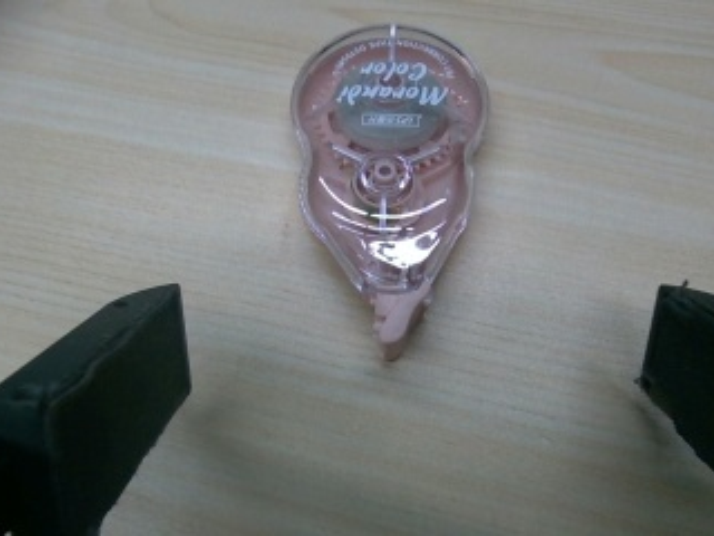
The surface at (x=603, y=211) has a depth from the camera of 0.121 metres.
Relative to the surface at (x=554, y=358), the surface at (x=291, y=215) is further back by 0.021 metres.
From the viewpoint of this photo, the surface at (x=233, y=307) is 0.114 metres away.
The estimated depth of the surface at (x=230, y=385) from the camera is 0.105 metres.
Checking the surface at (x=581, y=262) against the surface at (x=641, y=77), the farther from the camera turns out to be the surface at (x=641, y=77).
